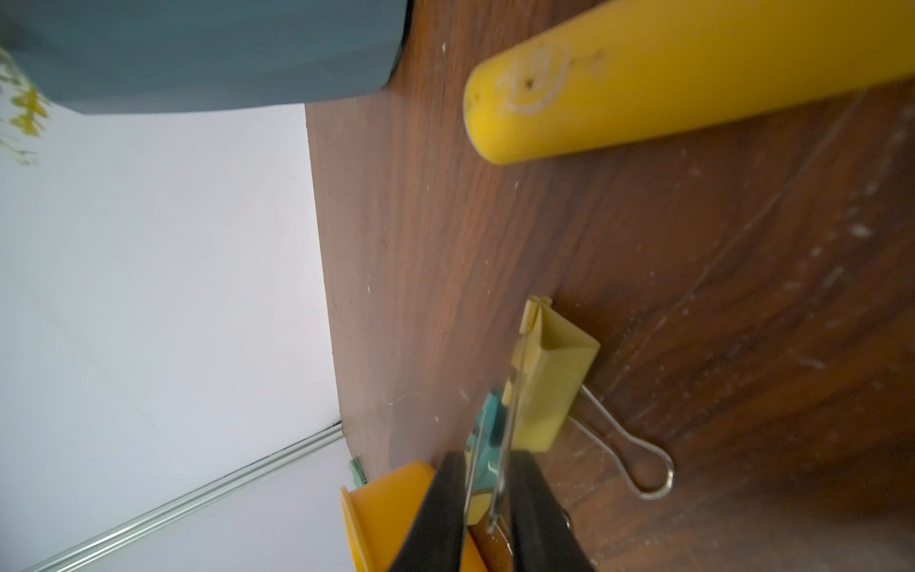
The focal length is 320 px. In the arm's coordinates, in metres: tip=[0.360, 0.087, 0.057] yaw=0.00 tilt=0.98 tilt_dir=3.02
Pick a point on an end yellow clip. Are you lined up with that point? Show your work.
End yellow clip: at (555, 382)
Going straight down, the gripper lands at: (541, 429)
Offset right in the image ≈ 0.003 m
Offset up in the image ≈ 0.020 m
Image right, in the arm's axes = (cos(yaw), sin(yaw)) = (cos(0.00), sin(0.00)) = (1.000, 0.000)
Image up, in the arm's axes = (-sin(yaw), cos(yaw)) = (0.000, 1.000)
Move = offset right × image right + offset up × image up = 0.003 × (1.000, 0.000) + 0.020 × (0.000, 1.000) = (0.003, 0.020) m
New position = tip + move = (0.360, 0.087) + (0.003, 0.020) = (0.363, 0.107) m
Length of the move = √(0.003² + 0.020²) = 0.02022 m
Lined up (within 0.02 m)? 0.02022 ≥ 0.02, so no
